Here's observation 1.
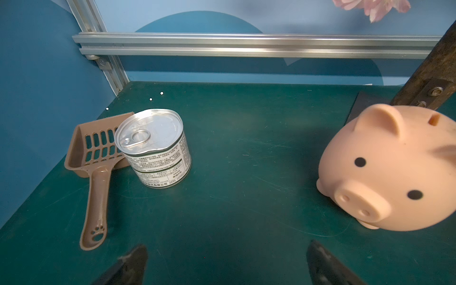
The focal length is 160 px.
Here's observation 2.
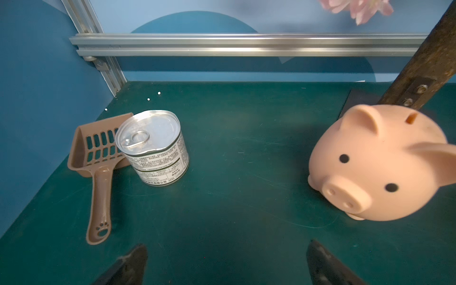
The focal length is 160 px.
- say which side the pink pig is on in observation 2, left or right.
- Right
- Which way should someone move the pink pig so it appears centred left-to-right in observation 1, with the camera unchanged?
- Left
